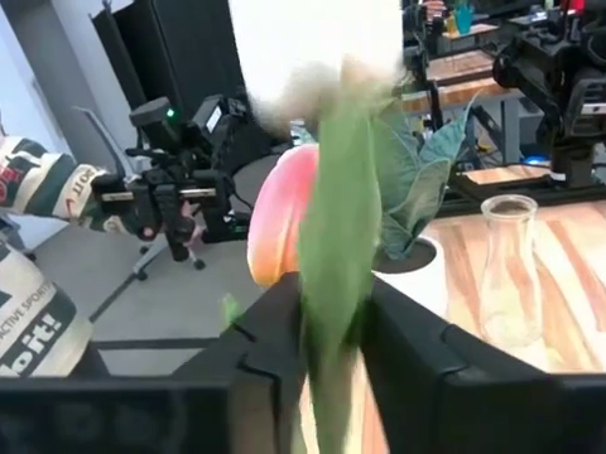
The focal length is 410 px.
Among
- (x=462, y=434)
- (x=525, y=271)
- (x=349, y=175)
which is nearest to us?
(x=462, y=434)

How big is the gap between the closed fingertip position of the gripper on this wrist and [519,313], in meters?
0.36

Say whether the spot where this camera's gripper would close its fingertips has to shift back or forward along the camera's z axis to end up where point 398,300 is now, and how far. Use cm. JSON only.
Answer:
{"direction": "back", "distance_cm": 2.3}

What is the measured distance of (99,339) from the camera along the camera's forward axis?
2081 mm

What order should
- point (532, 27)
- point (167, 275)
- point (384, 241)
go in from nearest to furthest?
point (384, 241)
point (532, 27)
point (167, 275)

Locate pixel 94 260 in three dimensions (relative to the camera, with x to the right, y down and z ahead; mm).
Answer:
(-1556, 248, 3030)

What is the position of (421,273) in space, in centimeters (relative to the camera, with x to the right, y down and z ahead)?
(12.2, 4.8, 42.9)

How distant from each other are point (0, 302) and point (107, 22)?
12.633 feet

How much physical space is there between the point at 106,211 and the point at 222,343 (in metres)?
0.59

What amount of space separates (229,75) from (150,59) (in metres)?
0.67

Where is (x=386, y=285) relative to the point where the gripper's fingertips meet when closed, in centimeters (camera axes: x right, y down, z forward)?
(1.0, -0.4, -1.3)

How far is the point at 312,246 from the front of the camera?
9.1 cm

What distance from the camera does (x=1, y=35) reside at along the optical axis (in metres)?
3.52

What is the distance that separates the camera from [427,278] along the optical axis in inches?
17.06

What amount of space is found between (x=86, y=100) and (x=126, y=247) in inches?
81.61

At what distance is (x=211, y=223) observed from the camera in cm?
78.5

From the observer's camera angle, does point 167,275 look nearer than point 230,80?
Yes

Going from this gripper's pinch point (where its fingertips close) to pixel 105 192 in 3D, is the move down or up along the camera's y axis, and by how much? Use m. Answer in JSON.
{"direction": "up", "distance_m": 0.067}

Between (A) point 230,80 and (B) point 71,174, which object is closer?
(B) point 71,174

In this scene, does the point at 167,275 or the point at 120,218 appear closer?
the point at 120,218

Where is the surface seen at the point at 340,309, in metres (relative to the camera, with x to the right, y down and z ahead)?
(0.008, 0.018, 0.091)

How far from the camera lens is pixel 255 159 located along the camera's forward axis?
13.045ft

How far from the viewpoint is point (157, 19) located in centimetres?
324.5

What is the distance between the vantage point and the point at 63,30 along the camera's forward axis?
4.05 m

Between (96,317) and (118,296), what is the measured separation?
18.3 centimetres

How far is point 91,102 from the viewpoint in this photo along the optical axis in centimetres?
425.1

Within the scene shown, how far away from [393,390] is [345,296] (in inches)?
0.84
